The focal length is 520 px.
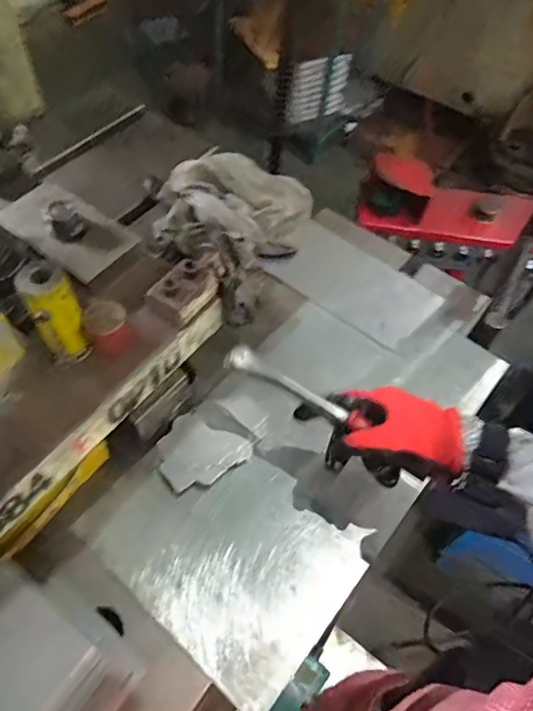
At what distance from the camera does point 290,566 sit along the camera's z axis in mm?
533

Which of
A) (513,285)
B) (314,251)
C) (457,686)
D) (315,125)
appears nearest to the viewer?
(457,686)

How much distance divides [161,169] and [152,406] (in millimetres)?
751

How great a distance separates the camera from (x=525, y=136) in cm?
246.4

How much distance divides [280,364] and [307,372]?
35 mm

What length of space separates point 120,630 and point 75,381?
24.0cm

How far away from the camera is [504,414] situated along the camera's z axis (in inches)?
77.99

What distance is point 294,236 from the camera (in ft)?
2.496

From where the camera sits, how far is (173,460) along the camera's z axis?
559 mm

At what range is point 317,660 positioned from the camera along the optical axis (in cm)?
118.2

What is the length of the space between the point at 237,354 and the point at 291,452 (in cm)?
15.7

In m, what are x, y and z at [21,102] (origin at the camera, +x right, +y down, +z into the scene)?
(-0.413, -0.425, 0.865)

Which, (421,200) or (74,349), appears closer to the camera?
(74,349)

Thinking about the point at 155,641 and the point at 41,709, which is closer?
the point at 41,709

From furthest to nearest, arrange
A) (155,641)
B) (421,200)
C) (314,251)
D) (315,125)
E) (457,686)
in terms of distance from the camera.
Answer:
(315,125)
(421,200)
(314,251)
(155,641)
(457,686)

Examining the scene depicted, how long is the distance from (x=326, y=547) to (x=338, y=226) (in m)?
0.469

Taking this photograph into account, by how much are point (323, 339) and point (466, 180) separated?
7.283ft

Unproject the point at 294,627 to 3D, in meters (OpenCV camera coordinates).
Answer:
(0.027, 0.261, 0.500)

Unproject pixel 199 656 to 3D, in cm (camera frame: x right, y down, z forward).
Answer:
(-6.3, 28.1, 48.3)

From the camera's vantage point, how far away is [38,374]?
1.574 feet

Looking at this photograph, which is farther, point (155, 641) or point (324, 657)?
point (324, 657)

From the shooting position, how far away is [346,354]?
680 millimetres

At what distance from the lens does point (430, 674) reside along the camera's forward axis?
44.2 cm
